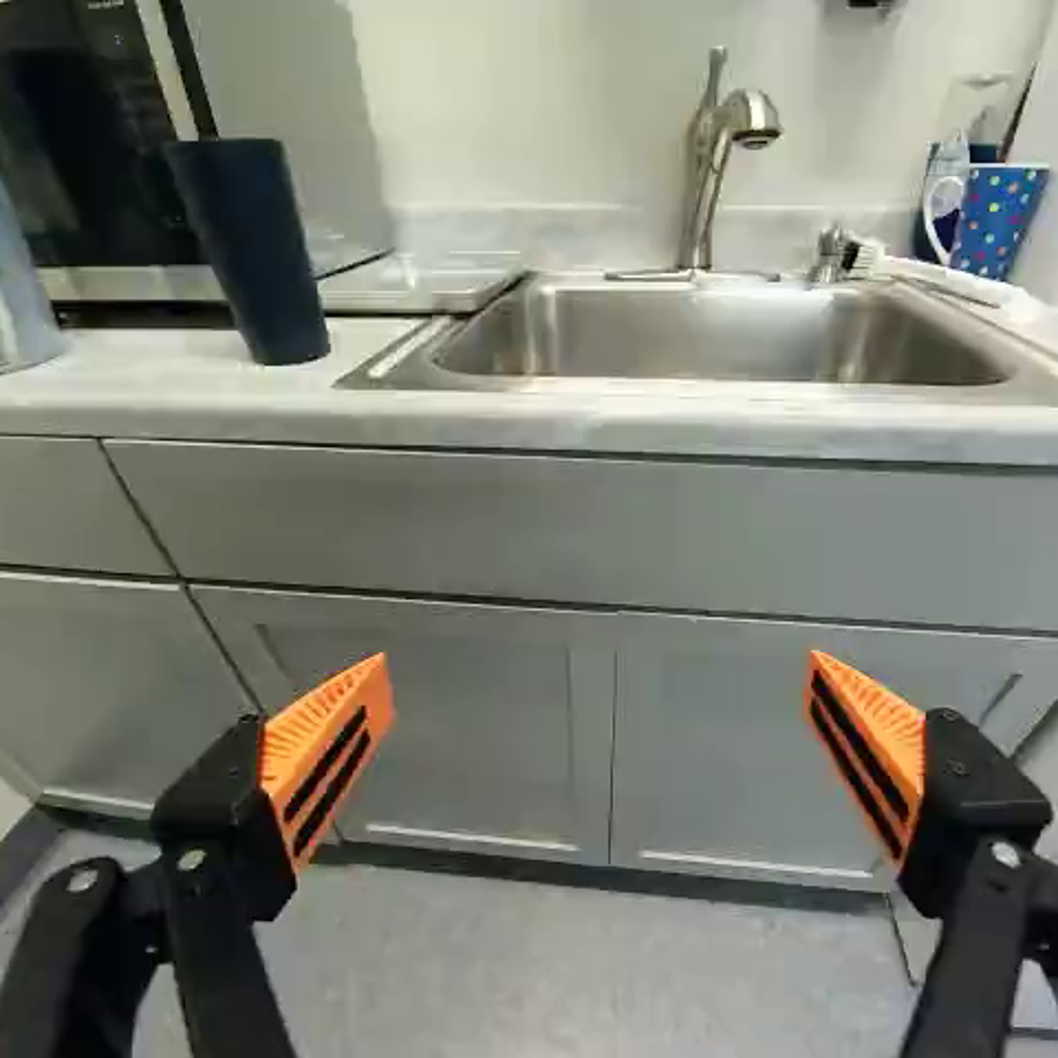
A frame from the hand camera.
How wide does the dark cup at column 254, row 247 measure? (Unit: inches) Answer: 3.0 inches
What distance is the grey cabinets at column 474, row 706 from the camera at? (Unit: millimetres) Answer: 565 millimetres
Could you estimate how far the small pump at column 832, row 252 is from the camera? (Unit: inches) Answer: 27.4 inches
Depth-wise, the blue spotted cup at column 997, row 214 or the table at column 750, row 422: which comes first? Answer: the table
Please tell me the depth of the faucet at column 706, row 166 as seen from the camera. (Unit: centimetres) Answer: 61.6 centimetres
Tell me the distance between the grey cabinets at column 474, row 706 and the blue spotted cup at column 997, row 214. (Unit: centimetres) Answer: 82.5 centimetres
